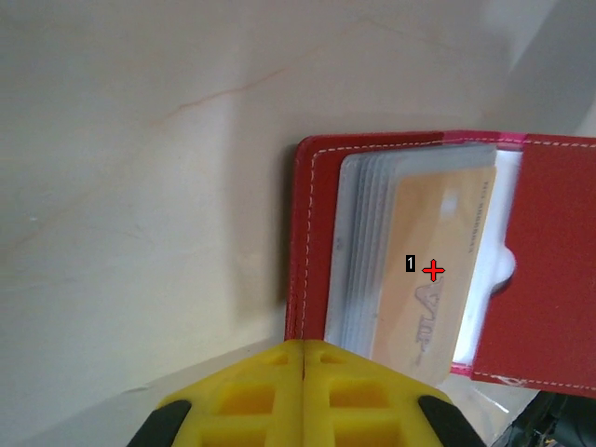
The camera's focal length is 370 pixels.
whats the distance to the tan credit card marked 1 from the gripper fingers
1.7 inches
